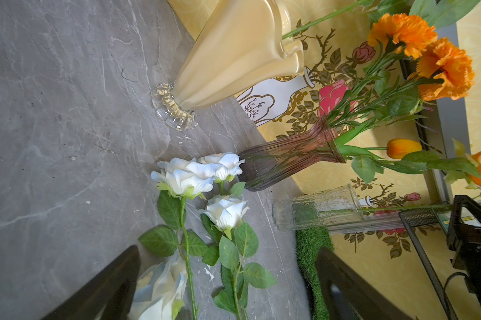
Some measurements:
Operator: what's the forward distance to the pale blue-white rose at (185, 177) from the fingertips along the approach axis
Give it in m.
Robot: Still 0.146 m.
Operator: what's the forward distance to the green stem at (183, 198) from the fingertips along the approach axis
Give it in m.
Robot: Still 0.152 m.
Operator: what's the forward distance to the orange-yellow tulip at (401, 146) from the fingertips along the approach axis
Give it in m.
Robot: Still 0.218 m.
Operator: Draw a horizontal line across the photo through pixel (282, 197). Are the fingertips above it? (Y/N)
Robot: N.
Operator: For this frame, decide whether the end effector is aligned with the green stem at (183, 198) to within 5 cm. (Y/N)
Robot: N
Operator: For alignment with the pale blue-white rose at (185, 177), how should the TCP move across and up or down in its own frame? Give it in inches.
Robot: It's 2.2 in to the left and 2.0 in down in the gripper's frame.
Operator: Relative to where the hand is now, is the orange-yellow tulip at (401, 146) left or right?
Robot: Right, as far as I can tell.
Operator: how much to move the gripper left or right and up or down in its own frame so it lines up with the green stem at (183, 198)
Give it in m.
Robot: The sideways and vertical offset from the gripper's axis to the green stem at (183, 198) is 0.063 m to the left and 0.091 m down.
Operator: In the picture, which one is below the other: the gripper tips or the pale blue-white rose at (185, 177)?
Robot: The gripper tips appear below the pale blue-white rose at (185, 177) in the picture.
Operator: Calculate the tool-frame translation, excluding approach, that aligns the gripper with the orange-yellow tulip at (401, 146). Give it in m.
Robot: The sideways and vertical offset from the gripper's axis to the orange-yellow tulip at (401, 146) is 0.303 m to the right and 0.040 m down.
